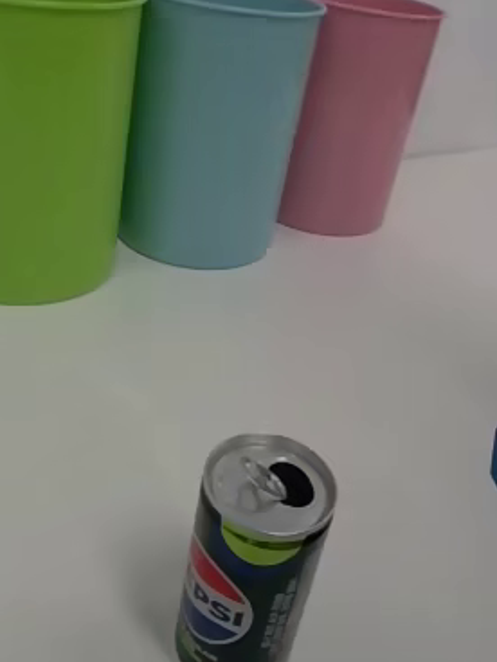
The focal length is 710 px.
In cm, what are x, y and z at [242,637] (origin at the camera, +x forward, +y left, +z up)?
(29.2, 0.3, -11.9)

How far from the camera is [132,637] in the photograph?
0.33 metres

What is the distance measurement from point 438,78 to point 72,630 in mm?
809

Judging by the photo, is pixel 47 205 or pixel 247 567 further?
pixel 47 205

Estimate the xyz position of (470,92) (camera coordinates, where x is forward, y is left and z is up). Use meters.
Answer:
(0.959, -0.310, 0.333)

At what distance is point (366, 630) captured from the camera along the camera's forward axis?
1.153 ft

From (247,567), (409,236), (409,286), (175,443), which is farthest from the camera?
(409,236)

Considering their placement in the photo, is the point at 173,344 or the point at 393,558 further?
the point at 173,344

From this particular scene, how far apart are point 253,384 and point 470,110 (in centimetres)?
67.8

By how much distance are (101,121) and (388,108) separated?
0.29 metres

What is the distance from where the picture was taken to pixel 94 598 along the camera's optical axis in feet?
1.12

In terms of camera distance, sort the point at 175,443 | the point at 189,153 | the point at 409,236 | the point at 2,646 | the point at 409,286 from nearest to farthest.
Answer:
the point at 2,646 < the point at 175,443 < the point at 189,153 < the point at 409,286 < the point at 409,236

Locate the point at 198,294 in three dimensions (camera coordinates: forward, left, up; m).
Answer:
(0.582, 0.041, 0.031)

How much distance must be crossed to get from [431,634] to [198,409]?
186 mm

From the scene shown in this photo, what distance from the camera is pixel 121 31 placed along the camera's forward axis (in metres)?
0.45

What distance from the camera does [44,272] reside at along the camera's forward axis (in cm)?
51.8

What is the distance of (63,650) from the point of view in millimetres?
318

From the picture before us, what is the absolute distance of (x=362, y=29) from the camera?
0.59 m

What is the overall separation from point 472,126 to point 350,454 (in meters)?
0.71

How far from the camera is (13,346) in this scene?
1.598ft

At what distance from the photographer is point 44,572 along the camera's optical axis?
13.66 inches

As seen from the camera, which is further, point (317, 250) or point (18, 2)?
point (317, 250)

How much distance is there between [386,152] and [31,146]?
360mm
